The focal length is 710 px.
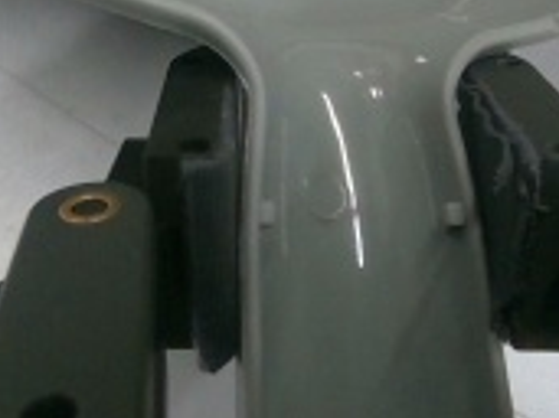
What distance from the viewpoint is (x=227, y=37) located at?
9.1 centimetres

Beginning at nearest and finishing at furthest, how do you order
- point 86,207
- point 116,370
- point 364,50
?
point 116,370, point 86,207, point 364,50

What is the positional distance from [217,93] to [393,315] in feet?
0.115

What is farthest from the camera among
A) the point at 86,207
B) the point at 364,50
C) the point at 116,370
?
the point at 364,50

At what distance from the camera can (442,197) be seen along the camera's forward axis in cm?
8.9

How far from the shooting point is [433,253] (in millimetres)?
87

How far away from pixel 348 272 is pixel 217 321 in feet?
0.054

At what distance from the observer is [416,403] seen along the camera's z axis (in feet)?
0.264

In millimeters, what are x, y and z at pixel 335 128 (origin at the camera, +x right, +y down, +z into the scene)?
(7, -10, 92)

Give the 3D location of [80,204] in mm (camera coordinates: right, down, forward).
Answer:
(-21, -1, 76)

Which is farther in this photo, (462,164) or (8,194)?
(8,194)

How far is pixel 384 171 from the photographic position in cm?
9.0

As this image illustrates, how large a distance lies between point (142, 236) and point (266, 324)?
21mm

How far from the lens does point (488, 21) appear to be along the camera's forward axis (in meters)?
0.110

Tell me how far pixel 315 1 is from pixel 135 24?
3.1 cm

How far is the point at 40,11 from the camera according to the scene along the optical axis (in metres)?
0.122

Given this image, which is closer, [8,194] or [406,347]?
[406,347]

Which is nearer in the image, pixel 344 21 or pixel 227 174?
pixel 227 174

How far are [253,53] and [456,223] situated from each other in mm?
35

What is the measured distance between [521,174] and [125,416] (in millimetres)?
49

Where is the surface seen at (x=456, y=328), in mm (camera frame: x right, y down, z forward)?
(21, 14, 84)

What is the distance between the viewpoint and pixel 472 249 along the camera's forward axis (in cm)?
8.7

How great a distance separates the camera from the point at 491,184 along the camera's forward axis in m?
0.085
